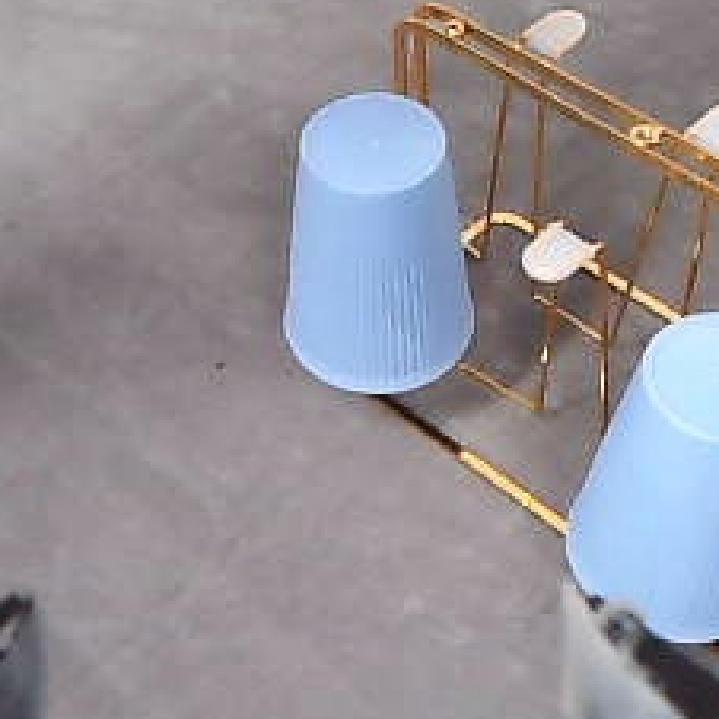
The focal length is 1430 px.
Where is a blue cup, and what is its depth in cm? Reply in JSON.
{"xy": [376, 319], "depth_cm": 56.4}
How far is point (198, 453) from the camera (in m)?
0.637
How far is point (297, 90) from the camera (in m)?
0.774
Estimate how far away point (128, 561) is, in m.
0.605
